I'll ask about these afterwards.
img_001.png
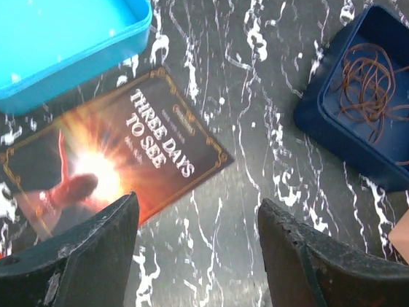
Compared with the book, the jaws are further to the right in the image.
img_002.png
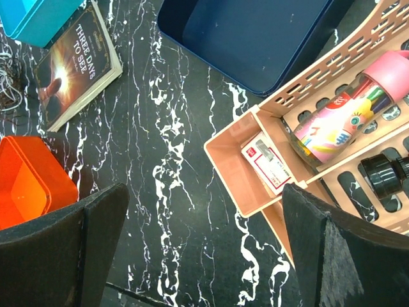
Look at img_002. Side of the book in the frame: left.
